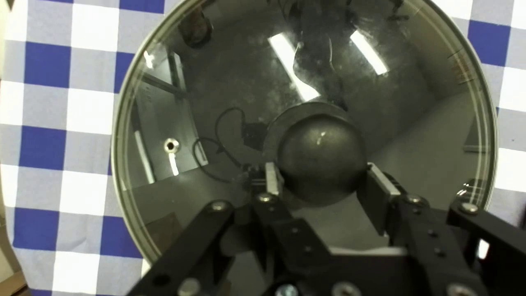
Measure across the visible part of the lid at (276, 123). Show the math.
Actual size ≈ 26.1 cm
Edges: (113, 133), (494, 112)
Size in the image = √((494 - 113)² + (133 - 112)²) = 382 px
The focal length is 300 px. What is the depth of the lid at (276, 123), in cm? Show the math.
Depth = focal length × actual size / size in the image = 300 × 26.1 / 382 = 20.5 cm
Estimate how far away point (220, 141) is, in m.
0.215
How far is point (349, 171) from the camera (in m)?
0.159
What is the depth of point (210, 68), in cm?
21.1
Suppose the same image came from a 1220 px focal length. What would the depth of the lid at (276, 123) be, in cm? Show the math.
Depth = focal length × actual size / size in the image = 1220 × 26.1 / 382 = 83.4 cm
